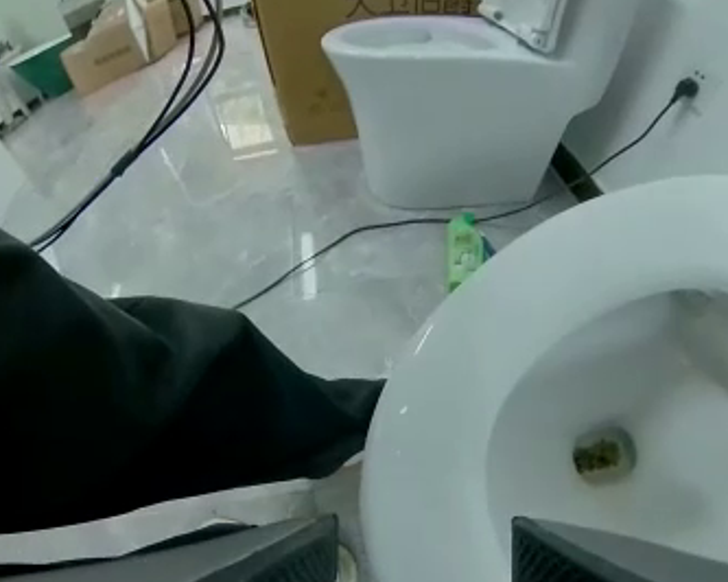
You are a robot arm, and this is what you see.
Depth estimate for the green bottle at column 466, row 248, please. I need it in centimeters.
About 75.9 centimeters.
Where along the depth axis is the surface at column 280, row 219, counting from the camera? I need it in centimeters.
About 94.7 centimeters.
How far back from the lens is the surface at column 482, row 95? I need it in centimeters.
About 61.7 centimeters.
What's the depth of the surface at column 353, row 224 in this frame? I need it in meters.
About 0.902 meters.
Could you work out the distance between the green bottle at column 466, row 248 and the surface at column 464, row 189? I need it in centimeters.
About 19.0 centimeters.
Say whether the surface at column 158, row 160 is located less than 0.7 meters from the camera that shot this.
No.
